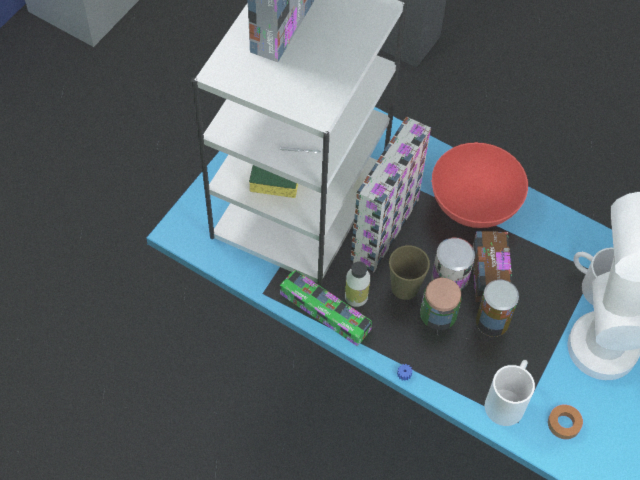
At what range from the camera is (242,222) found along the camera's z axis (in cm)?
240.2

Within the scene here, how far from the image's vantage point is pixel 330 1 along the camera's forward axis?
6.741 feet

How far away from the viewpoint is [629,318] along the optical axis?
208.5 cm

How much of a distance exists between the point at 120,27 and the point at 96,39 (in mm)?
99

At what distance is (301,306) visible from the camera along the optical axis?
2314 millimetres

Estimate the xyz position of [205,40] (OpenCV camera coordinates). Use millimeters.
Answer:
(-366, -639, 3731)

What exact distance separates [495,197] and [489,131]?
3.760ft

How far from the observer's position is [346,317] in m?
2.271

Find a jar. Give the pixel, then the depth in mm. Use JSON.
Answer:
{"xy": [440, 303], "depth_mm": 2229}

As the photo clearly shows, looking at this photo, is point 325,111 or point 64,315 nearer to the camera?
point 325,111

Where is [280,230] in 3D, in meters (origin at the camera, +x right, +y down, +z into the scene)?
(-0.081, -0.020, 2.394)

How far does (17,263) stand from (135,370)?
19.13 inches

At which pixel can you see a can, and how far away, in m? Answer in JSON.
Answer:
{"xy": [497, 308], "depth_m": 2.198}

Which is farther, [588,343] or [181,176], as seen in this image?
[181,176]

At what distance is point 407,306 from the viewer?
233.0cm

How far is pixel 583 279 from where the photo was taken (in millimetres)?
2366

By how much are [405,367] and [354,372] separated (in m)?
0.916

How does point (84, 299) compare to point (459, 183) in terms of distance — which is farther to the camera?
point (84, 299)

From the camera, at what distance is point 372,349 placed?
2.280 m
